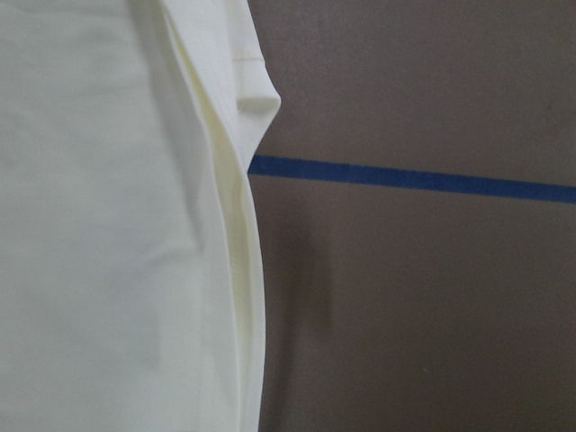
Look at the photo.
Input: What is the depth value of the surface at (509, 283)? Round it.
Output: Around 24 centimetres.
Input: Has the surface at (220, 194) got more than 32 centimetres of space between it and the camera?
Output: No
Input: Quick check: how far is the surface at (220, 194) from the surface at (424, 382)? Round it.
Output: roughly 15 centimetres
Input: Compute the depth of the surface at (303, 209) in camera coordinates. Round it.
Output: The depth is 21 centimetres.
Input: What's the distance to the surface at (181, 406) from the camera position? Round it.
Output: Close to 19 centimetres.
